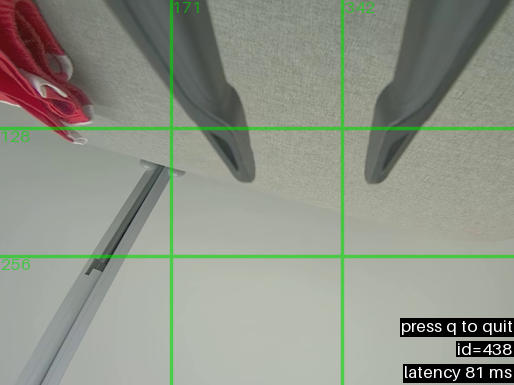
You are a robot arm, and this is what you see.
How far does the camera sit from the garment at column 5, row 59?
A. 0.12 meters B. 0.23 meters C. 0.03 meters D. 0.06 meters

B. 0.23 meters

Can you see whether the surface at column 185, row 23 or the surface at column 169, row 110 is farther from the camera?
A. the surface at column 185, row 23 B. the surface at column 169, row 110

B. the surface at column 169, row 110

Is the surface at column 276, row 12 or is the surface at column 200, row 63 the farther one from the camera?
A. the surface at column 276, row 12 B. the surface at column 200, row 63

A. the surface at column 276, row 12

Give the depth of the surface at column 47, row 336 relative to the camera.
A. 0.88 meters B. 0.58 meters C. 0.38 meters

B. 0.58 meters

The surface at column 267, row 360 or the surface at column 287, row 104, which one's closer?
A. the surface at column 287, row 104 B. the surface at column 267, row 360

A. the surface at column 287, row 104

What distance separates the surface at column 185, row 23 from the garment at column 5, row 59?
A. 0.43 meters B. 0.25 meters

B. 0.25 meters

